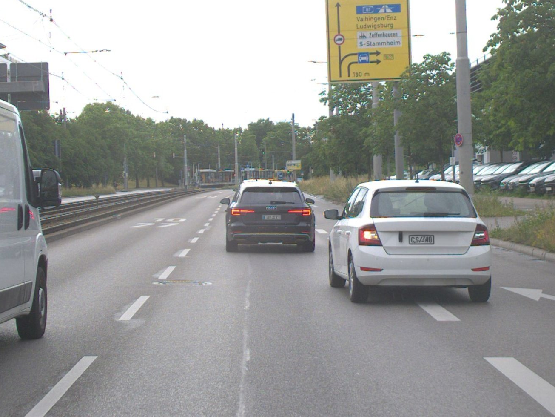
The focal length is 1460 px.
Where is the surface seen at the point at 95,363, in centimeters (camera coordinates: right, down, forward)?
(-146, 124, 1167)

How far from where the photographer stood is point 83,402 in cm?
952

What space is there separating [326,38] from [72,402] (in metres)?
47.7

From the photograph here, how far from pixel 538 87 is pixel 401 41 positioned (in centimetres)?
2618

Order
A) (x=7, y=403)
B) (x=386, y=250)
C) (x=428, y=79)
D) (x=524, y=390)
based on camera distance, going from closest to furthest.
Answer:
(x=7, y=403), (x=524, y=390), (x=386, y=250), (x=428, y=79)

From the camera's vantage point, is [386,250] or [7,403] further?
[386,250]

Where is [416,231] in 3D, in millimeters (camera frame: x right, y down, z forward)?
(1530, 246, 16080)

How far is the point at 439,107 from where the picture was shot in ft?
169

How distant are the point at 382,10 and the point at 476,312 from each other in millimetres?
41329

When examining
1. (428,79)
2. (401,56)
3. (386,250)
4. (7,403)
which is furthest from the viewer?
(401,56)

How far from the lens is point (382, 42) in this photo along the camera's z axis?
56557mm

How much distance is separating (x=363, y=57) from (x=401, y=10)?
232 centimetres

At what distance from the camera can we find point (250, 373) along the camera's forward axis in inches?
433

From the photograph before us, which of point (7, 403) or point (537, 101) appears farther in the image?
point (537, 101)

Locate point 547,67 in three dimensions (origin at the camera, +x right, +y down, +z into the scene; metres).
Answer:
(5.51, -2.85, 29.82)

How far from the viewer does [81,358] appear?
39.3 ft

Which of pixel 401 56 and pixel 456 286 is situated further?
pixel 401 56

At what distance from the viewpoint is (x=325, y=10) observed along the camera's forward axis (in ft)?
186

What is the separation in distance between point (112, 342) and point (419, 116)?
4155 cm

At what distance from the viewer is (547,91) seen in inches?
1159

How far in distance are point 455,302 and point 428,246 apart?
4.88ft

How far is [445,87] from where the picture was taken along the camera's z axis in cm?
5146

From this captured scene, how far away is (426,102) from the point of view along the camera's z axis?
5155 cm
